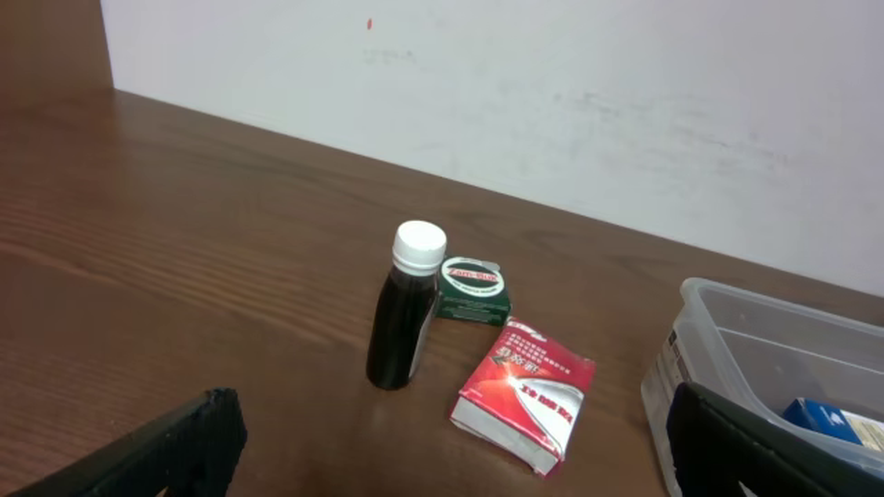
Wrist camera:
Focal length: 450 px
Looking at this photo, is the container near (x=771, y=351) or the bottle farther from where the picture was taken?
Answer:
container
Does the bottle measure wider than 2 cm across?
Answer:
yes
Could a parallel gripper set to 3.8 cm close around the red box?
Answer:
no
dist the bottle near (x=409, y=291) to the red box near (x=517, y=407) in cm? Just the number.
Answer:
9.5
How far does the red box lie from the point of view of this shot in cm? Just the number.
Answer:
26.8
